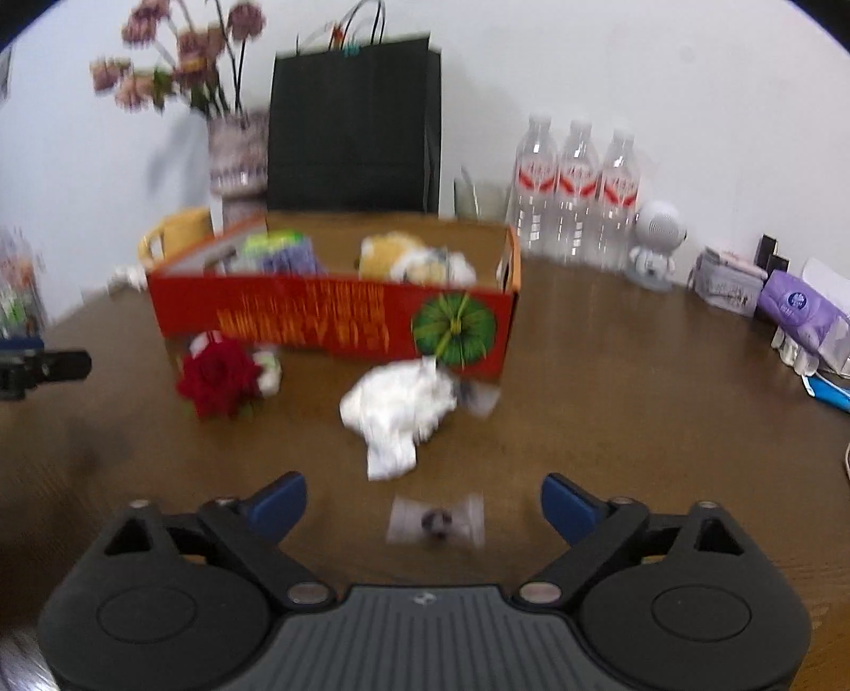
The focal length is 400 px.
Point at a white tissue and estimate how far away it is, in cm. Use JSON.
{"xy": [397, 406], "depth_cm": 21.4}
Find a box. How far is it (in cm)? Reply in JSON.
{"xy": [338, 313], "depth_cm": 28.2}
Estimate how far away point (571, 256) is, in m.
0.578
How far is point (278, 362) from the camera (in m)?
0.282
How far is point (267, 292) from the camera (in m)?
0.281
